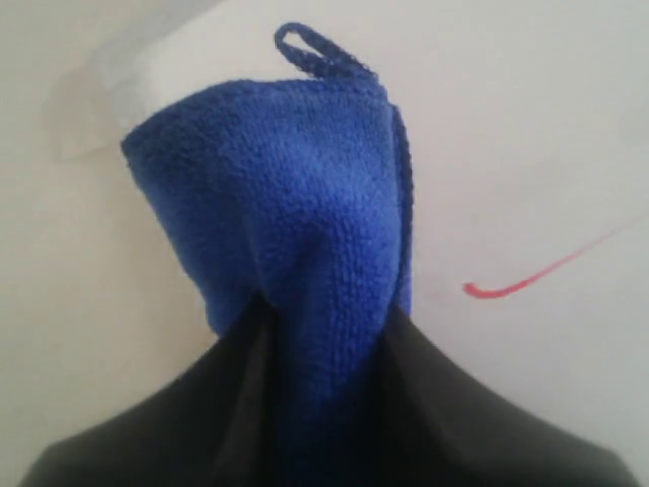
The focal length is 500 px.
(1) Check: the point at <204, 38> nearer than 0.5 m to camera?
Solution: Yes
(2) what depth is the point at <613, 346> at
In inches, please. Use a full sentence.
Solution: Looking through the camera, the point at <613, 346> is about 6.5 in away.
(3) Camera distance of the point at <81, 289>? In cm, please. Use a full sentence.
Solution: The point at <81, 289> has a depth from the camera of 21.1 cm.
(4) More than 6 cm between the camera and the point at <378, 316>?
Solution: Yes
